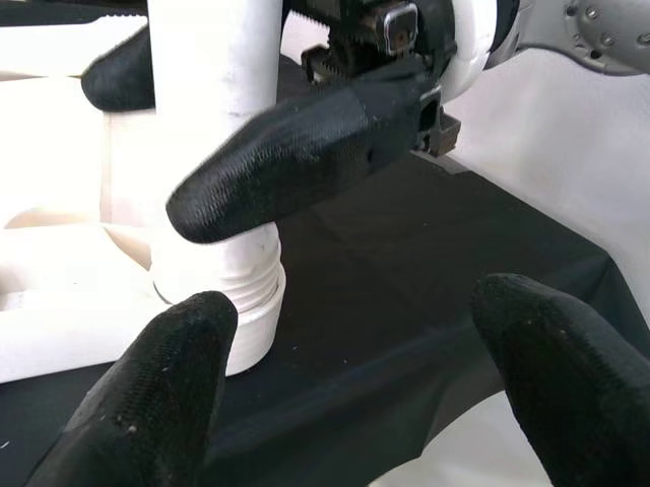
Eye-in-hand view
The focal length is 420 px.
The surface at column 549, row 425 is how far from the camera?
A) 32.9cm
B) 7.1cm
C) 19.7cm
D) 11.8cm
B) 7.1cm
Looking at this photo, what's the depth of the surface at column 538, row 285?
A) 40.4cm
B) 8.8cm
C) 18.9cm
B) 8.8cm
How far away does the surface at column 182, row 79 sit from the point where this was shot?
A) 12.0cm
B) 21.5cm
A) 12.0cm
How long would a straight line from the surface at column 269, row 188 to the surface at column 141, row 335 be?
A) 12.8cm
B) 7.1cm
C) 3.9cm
C) 3.9cm
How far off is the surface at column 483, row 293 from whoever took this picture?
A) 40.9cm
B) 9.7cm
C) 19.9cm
B) 9.7cm
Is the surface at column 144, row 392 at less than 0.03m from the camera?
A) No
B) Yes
A) No
